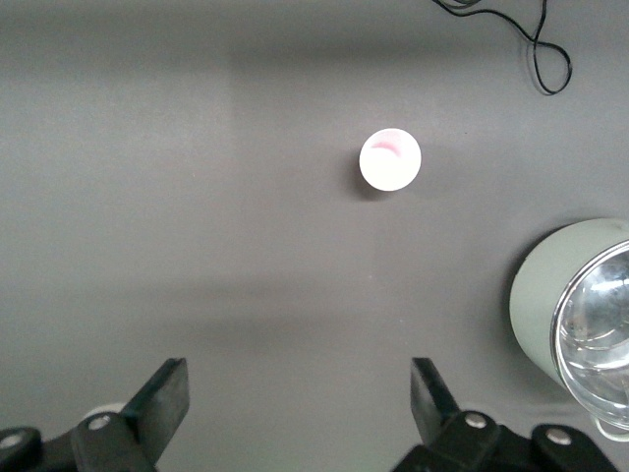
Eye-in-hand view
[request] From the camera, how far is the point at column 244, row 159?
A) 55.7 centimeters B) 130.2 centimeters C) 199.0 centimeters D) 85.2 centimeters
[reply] A)
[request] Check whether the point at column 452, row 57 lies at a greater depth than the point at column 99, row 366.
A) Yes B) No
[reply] B)
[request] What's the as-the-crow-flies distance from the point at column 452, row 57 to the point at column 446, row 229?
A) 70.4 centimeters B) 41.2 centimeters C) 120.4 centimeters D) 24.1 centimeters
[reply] D)
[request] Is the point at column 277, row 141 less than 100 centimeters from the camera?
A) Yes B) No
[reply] A)
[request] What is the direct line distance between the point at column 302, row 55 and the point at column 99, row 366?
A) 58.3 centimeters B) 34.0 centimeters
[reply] A)
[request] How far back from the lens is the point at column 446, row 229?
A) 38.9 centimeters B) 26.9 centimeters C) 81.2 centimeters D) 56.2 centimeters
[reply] D)
